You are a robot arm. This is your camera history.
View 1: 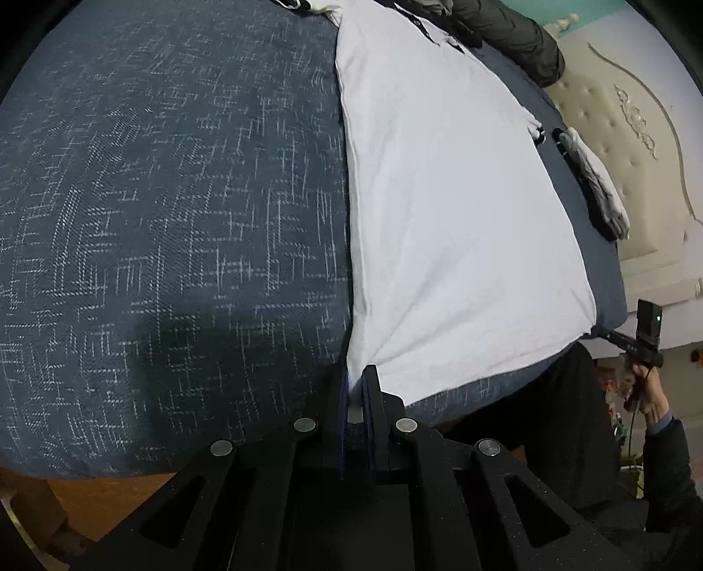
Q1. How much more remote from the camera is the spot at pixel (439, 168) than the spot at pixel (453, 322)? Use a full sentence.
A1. The depth gap between the spot at pixel (453, 322) and the farther spot at pixel (439, 168) is 3.5 centimetres.

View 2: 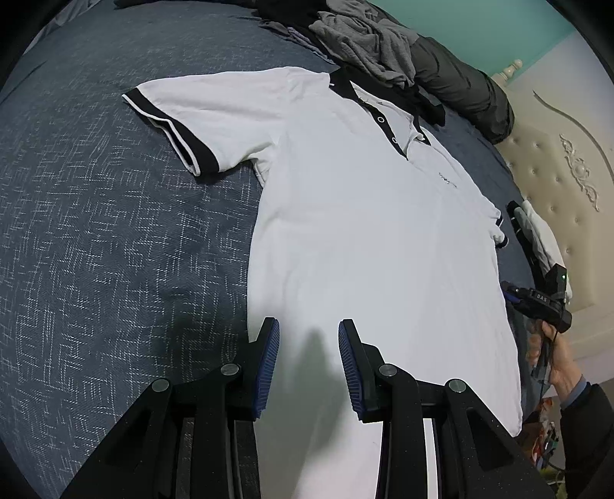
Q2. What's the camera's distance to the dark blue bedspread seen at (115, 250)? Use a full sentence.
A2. From the viewpoint of this photo, the dark blue bedspread seen at (115, 250) is 11.7 centimetres away.

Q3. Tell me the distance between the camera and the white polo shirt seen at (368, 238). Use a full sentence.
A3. The depth of the white polo shirt seen at (368, 238) is 21.2 centimetres.

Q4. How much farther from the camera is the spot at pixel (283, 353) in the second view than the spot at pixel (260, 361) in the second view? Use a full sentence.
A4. From the viewpoint, the spot at pixel (283, 353) in the second view is farther than the spot at pixel (260, 361) in the second view by approximately 6.9 centimetres.

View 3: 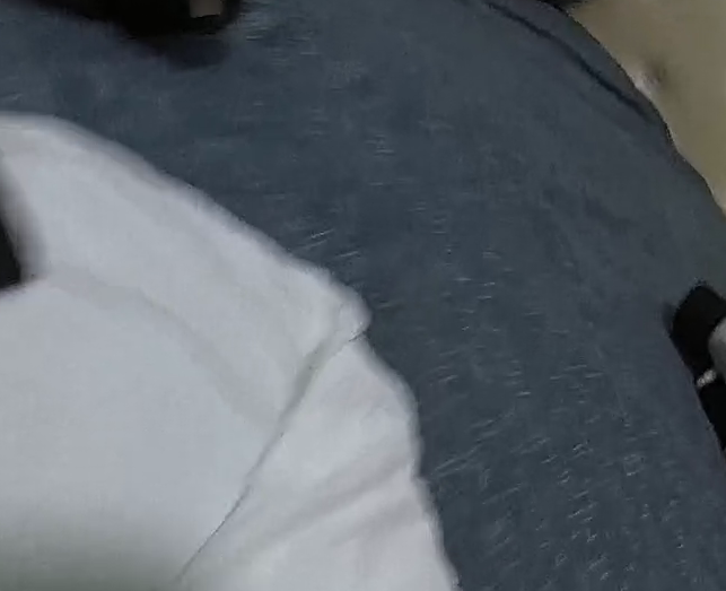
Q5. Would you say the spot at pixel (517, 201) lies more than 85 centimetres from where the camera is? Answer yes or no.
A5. No

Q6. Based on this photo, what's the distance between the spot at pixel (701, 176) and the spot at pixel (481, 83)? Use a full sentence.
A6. Between the spot at pixel (701, 176) and the spot at pixel (481, 83), the distance is 40.9 centimetres.

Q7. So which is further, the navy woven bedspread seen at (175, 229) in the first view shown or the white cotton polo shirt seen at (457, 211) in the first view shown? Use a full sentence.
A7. Out of the navy woven bedspread seen at (175, 229) in the first view shown and the white cotton polo shirt seen at (457, 211) in the first view shown, the one further from the camera is the white cotton polo shirt.

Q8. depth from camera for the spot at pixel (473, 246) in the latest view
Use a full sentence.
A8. The spot at pixel (473, 246) in the latest view has a depth from the camera of 35.7 centimetres.

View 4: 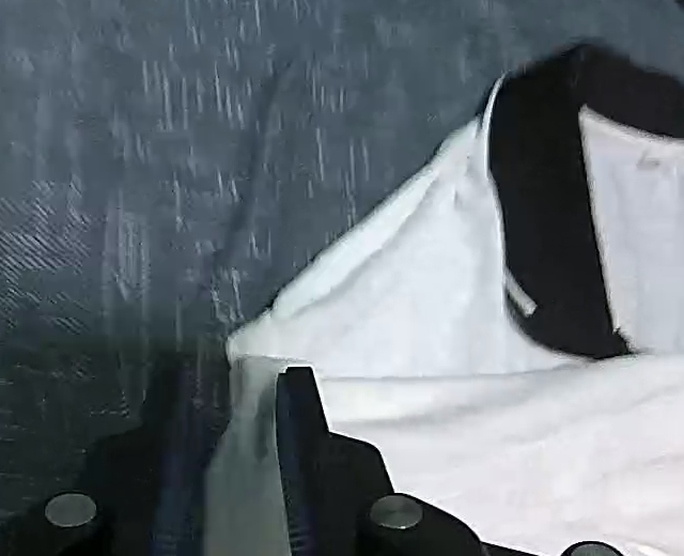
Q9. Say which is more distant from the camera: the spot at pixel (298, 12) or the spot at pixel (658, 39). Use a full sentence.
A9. Between the spot at pixel (298, 12) and the spot at pixel (658, 39), the one lying at greater depth is the spot at pixel (658, 39).

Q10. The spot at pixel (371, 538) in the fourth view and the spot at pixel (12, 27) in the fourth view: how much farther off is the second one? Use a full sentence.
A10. The depth of the spot at pixel (12, 27) in the fourth view exceeds that of the spot at pixel (371, 538) in the fourth view by 6.4 centimetres.

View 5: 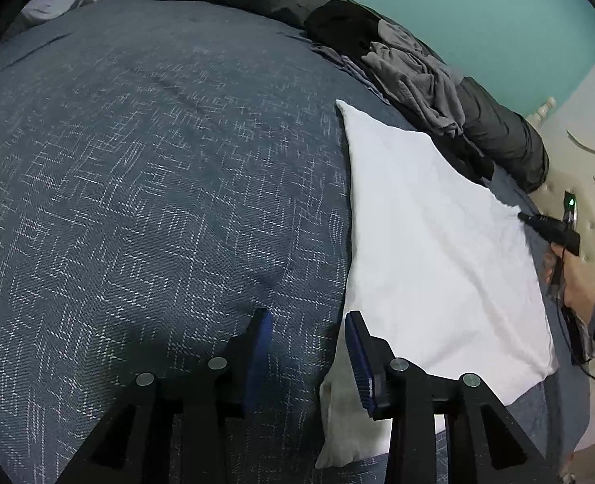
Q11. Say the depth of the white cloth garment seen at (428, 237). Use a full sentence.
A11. The white cloth garment seen at (428, 237) has a depth from the camera of 19.9 centimetres.

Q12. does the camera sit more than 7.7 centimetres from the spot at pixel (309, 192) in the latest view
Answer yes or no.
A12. Yes

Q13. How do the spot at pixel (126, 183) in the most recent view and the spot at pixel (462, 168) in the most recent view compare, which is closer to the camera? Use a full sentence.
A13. In the comparison between the spot at pixel (126, 183) in the most recent view and the spot at pixel (462, 168) in the most recent view, the closer to the camera is the spot at pixel (126, 183) in the most recent view.

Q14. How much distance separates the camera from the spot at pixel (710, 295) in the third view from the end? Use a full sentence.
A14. The camera depth at the spot at pixel (710, 295) in the third view from the end is 48.2 centimetres.

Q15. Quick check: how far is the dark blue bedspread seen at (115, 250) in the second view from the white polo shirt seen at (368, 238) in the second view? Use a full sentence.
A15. The segment joining the dark blue bedspread seen at (115, 250) in the second view and the white polo shirt seen at (368, 238) in the second view has a length of 20.5 centimetres.

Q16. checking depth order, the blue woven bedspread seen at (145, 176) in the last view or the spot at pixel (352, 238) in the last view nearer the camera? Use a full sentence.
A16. Of the blue woven bedspread seen at (145, 176) in the last view and the spot at pixel (352, 238) in the last view, the lower depth value goes to the blue woven bedspread seen at (145, 176) in the last view.

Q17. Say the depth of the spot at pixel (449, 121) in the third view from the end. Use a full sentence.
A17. The camera depth at the spot at pixel (449, 121) in the third view from the end is 43.7 centimetres.

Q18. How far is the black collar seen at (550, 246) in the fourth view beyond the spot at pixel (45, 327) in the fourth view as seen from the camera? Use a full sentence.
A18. The depth of the black collar seen at (550, 246) in the fourth view minus the depth of the spot at pixel (45, 327) in the fourth view comes out to 7.4 centimetres.

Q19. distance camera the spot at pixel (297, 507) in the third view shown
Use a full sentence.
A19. The camera is separated from the spot at pixel (297, 507) in the third view shown by 17.9 centimetres.

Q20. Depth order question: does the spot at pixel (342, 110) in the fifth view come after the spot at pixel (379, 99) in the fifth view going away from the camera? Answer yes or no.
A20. No

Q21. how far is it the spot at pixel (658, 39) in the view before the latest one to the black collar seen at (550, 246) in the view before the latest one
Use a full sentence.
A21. The actual distance between the spot at pixel (658, 39) in the view before the latest one and the black collar seen at (550, 246) in the view before the latest one is close to 24.4 centimetres.

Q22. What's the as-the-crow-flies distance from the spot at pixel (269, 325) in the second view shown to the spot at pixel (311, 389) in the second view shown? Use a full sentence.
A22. The estimated distance from the spot at pixel (311, 389) in the second view shown to the spot at pixel (269, 325) in the second view shown is 7.4 centimetres.

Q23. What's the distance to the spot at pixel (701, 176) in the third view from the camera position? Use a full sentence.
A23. The distance from the camera to the spot at pixel (701, 176) in the third view is 77.2 centimetres.

